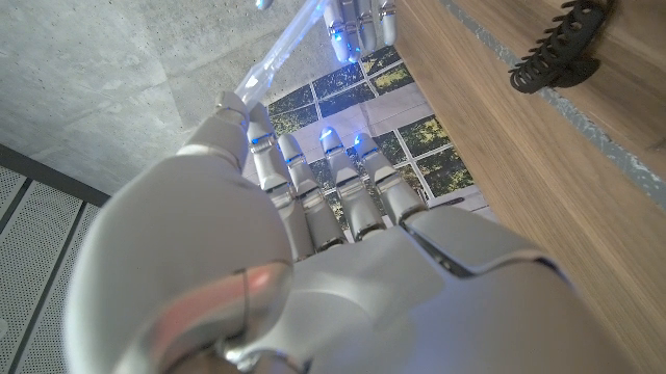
Input: What is the distance between the camera and the clip @ x=556, y=47?
a) 32.8 centimeters
b) 22.9 centimeters
c) 67.4 centimeters
d) 47.0 centimeters
Output: b
Input: What is the distance between the camera and the spot at pixel x=352, y=187?
a) 64.1 centimeters
b) 29.8 centimeters
c) 13.9 centimeters
d) 137.9 centimeters
Output: c
Input: What is the distance between the camera and the spot at pixel x=542, y=111?
a) 19.9 centimeters
b) 30.1 centimeters
Output: b
Input: What is the distance between the camera and the spot at pixel x=175, y=91?
a) 44.1 centimeters
b) 61.8 centimeters
c) 86.7 centimeters
Output: c
Input: What is the distance between the camera and the spot at pixel x=467, y=81?
a) 29.6 centimeters
b) 19.7 centimeters
c) 44.5 centimeters
d) 13.1 centimeters
Output: c
Input: What is the distance between the camera and the spot at pixel x=159, y=21?
a) 12.9 centimeters
b) 22.7 centimeters
c) 69.9 centimeters
d) 39.8 centimeters
Output: c
Input: Checking: how far is the spot at pixel x=61, y=197 from my camera right now?
a) 27.0 centimeters
b) 13.7 centimeters
c) 103.9 centimeters
d) 52.9 centimeters
Output: c
Input: How far into the scene is the spot at pixel x=119, y=174, counting from the camera?
a) 112.3 centimeters
b) 77.7 centimeters
Output: a
